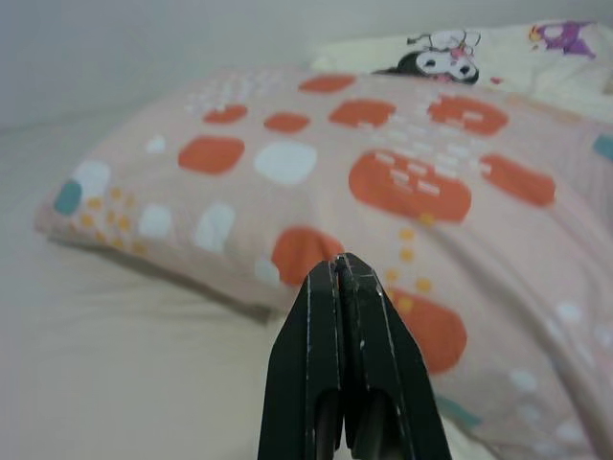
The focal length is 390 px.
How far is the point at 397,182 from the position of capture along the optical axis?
292 millimetres

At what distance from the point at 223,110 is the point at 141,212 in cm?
13.9

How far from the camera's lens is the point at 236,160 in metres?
0.348

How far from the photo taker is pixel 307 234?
0.287 meters

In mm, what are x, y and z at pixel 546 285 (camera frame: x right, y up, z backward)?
(143, -33, -238)

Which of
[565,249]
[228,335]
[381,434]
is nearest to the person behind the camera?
[381,434]

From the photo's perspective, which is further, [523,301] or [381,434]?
[523,301]

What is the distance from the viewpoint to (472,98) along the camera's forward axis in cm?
37.1

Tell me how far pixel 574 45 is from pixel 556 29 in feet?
0.178

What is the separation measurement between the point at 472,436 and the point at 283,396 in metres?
0.259

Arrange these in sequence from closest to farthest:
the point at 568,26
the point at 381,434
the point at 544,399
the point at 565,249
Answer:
the point at 381,434, the point at 544,399, the point at 565,249, the point at 568,26

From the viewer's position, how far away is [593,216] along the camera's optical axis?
10.72 inches

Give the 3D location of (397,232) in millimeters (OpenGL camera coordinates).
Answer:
(58, -1, -269)

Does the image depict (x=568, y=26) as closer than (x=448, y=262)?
No

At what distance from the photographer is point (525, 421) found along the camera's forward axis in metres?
0.234

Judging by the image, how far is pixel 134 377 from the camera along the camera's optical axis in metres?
0.371

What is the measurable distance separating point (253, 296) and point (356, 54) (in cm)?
63.0

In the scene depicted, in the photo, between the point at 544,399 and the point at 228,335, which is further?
the point at 228,335

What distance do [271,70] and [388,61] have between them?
0.350 meters

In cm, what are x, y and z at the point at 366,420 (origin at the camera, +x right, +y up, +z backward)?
(0.9, -3.2, -6.7)

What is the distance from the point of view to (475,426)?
25.7 centimetres

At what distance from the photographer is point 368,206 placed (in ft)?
0.927

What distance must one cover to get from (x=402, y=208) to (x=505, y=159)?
9.8cm
